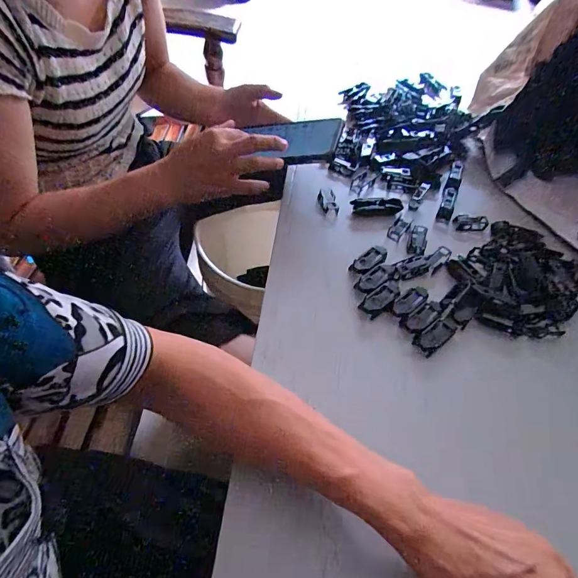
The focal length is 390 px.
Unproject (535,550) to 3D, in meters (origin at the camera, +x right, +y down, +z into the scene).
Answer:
(0.149, 0.158, 0.236)

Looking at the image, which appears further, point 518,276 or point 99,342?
point 518,276

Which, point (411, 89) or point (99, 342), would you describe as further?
point (411, 89)

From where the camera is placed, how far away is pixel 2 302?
20.8 cm

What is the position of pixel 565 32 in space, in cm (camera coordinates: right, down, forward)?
(36.3, -33.6, 51.0)

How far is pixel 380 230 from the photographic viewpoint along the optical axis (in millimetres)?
487

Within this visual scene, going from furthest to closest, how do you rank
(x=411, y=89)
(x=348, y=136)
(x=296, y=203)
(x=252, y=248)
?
(x=252, y=248), (x=411, y=89), (x=348, y=136), (x=296, y=203)

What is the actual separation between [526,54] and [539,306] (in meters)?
0.461

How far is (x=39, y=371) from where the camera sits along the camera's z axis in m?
0.221

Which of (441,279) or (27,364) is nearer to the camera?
(27,364)

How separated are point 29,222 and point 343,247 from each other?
38.1cm

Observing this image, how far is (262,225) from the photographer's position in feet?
2.981

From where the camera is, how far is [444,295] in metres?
0.428

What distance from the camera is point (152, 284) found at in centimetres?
54.0

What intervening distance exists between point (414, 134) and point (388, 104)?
0.335 ft

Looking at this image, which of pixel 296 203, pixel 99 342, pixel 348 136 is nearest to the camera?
pixel 99 342

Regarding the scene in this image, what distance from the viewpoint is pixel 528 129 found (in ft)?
1.860

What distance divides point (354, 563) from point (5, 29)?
523 millimetres

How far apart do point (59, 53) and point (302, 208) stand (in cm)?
31.6

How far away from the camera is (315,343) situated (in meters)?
0.437

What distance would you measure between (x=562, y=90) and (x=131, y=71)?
0.583 meters

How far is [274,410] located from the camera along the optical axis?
281 mm

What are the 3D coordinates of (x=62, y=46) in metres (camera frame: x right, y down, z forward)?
(-0.241, -0.259, 0.414)
